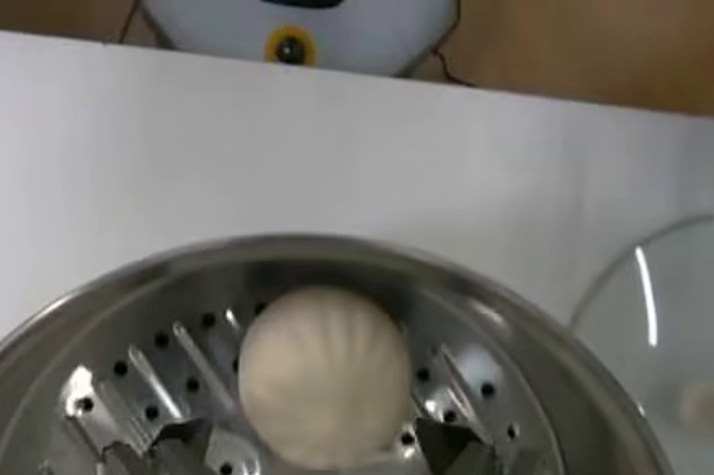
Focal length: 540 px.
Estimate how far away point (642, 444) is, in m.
0.187
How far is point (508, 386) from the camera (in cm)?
25.5
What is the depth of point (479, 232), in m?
0.400
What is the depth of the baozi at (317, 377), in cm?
22.5
